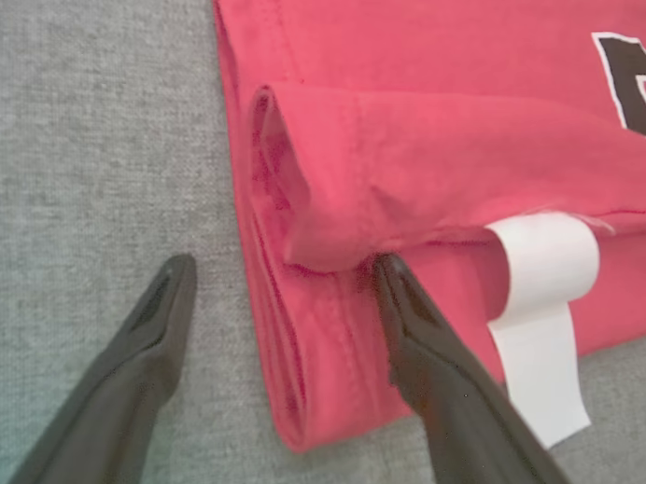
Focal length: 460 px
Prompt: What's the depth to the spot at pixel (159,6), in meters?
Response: 0.105 m

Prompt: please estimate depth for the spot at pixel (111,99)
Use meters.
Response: 0.096 m

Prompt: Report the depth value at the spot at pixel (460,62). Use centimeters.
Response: 14.7 cm

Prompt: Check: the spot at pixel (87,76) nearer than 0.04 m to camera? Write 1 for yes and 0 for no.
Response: 0

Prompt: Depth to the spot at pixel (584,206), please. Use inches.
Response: 5.4 in

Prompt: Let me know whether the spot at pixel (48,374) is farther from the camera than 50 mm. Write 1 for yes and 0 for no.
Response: 1

